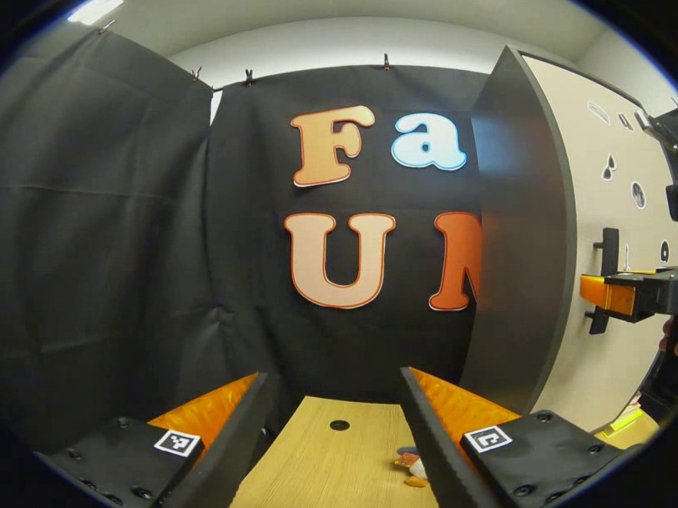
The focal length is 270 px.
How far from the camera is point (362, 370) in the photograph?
0.824 meters

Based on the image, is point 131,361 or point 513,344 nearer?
point 513,344

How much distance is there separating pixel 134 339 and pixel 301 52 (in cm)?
139.6

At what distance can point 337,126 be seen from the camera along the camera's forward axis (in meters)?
0.854

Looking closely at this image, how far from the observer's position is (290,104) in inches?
34.18

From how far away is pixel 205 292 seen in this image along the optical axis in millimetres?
826

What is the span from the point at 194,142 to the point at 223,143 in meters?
0.116

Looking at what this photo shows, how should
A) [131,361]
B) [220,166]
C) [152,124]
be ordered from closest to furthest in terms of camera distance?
[131,361], [152,124], [220,166]

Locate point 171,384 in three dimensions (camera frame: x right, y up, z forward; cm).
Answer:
(-51.4, -46.0, 61.4)

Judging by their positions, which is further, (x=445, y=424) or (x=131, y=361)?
(x=131, y=361)

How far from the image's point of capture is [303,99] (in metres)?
0.864

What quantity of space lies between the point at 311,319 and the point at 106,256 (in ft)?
2.184

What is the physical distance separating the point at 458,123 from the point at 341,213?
1.881ft

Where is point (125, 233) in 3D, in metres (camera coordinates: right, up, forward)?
(-0.572, 0.061, 0.548)

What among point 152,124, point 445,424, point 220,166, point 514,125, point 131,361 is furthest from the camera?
point 220,166

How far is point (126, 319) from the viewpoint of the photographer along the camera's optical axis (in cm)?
51.9

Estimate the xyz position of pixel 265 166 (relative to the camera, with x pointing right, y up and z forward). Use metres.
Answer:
(-0.263, 0.357, 0.884)

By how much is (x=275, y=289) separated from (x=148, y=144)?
2.318ft

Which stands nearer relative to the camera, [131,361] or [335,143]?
[131,361]

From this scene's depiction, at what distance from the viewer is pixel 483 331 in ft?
1.741

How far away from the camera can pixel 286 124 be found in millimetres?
870

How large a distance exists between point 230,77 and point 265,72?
0.182 meters

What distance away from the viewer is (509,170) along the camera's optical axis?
1.354 ft
